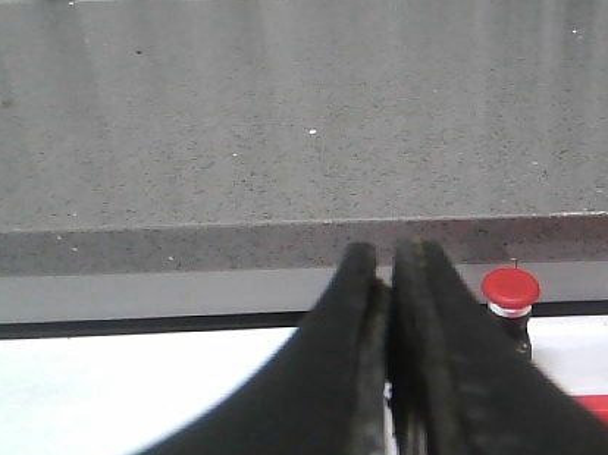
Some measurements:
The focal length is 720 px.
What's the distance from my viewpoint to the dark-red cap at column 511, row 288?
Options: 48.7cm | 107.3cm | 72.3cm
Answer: 48.7cm
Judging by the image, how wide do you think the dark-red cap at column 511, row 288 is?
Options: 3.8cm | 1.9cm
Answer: 3.8cm
